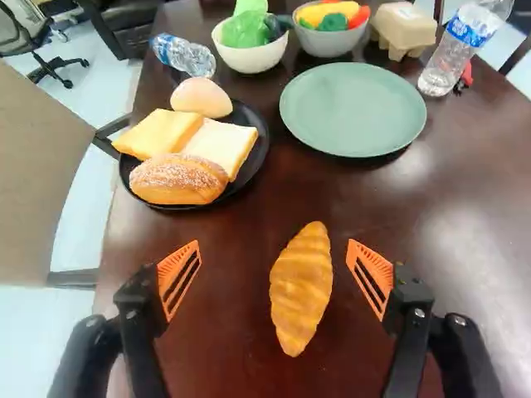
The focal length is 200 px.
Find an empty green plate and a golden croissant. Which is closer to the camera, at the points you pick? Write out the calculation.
Empty green plate: pixel (353, 109), depth ≈ 36.8 cm
Golden croissant: pixel (300, 286), depth ≈ 19.9 cm
Depths: 19.9 < 36.8
Answer: golden croissant
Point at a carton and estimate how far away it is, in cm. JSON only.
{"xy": [404, 26], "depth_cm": 39.3}
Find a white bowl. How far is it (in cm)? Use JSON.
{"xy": [251, 58], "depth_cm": 40.2}
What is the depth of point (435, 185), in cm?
28.9
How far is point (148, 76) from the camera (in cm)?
46.7
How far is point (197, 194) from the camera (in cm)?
25.3
